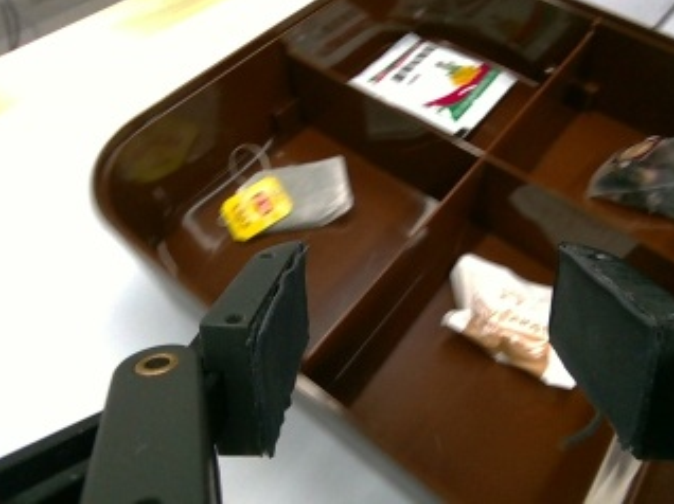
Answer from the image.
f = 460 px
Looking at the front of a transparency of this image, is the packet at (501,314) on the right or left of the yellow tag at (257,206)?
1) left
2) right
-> 2
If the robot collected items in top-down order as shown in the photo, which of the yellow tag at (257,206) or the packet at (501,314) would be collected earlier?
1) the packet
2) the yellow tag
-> 2
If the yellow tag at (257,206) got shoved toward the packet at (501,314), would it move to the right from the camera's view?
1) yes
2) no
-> 1
